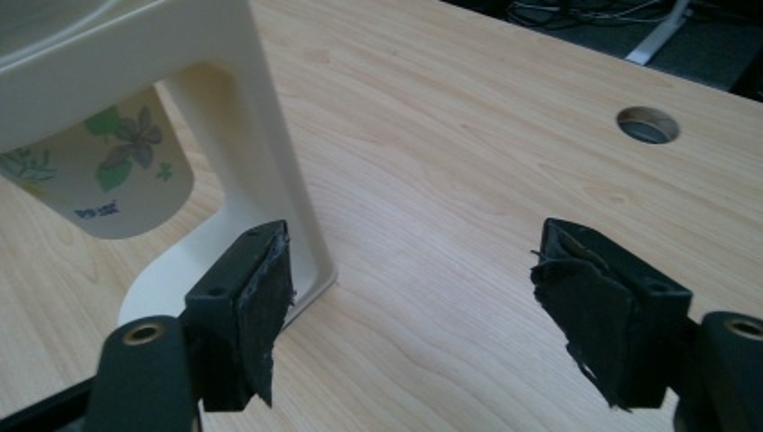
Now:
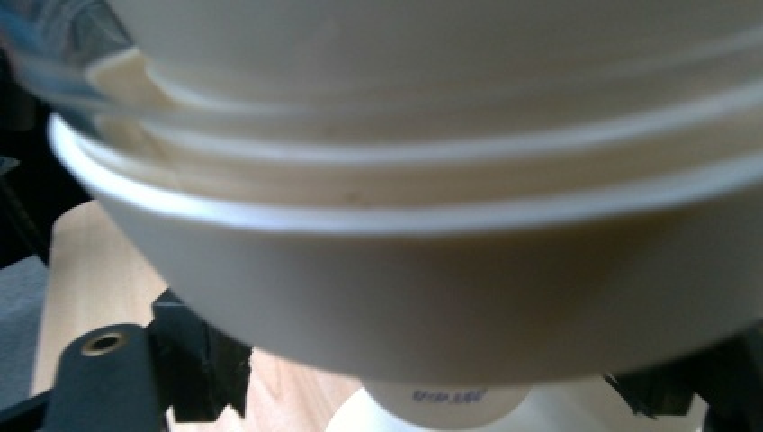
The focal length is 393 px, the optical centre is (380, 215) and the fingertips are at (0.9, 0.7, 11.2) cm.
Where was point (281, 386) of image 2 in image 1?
[96, 271]
